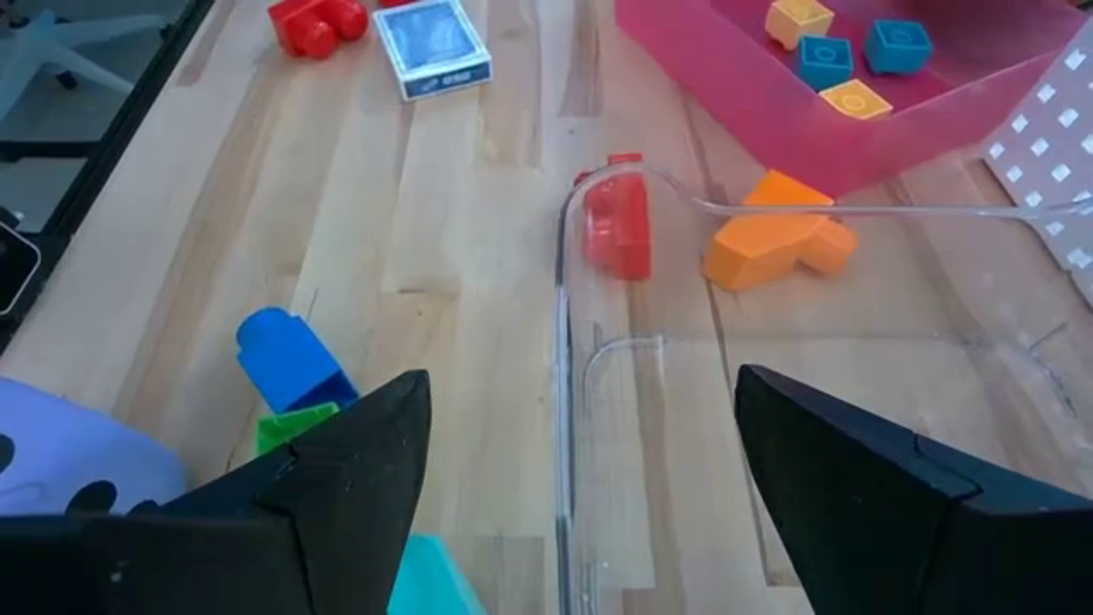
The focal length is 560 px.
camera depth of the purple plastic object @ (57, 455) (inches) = 7
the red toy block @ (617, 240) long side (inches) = 2
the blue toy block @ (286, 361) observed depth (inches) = 9
